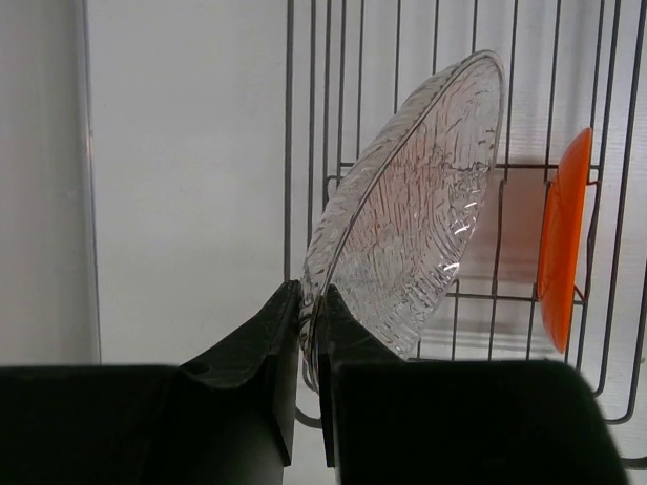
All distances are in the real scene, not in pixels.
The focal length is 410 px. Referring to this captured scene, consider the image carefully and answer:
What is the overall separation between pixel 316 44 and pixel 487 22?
147 mm

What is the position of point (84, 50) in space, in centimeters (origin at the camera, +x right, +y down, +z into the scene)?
(-25.0, -20.0, 42.8)

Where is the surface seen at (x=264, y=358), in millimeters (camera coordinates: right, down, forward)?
(-12, 23, 80)

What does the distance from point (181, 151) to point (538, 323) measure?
0.371 metres

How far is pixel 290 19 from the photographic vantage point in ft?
1.228

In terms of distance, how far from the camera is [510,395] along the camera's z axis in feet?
0.108

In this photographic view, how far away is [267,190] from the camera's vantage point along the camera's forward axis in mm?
396

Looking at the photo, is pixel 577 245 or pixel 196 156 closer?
pixel 577 245

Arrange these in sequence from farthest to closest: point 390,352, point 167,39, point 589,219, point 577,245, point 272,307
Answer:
point 167,39
point 589,219
point 577,245
point 272,307
point 390,352

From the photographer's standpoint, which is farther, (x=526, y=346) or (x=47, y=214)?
(x=47, y=214)

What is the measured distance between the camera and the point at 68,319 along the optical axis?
0.458 metres

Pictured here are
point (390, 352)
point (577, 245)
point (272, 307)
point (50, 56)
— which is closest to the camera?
point (390, 352)

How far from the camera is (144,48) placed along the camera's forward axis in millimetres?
407

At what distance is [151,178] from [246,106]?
124 millimetres

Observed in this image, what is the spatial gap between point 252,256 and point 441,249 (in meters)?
0.238

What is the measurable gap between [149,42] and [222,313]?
0.279m

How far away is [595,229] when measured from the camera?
0.342 meters

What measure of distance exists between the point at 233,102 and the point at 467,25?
0.219 metres

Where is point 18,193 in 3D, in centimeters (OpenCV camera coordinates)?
(-30.2, -4.8, 40.3)

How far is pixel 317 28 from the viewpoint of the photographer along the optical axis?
0.370 meters

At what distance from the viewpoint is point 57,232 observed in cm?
44.7

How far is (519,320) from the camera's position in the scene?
35.7 centimetres

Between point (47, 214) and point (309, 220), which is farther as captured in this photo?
point (47, 214)
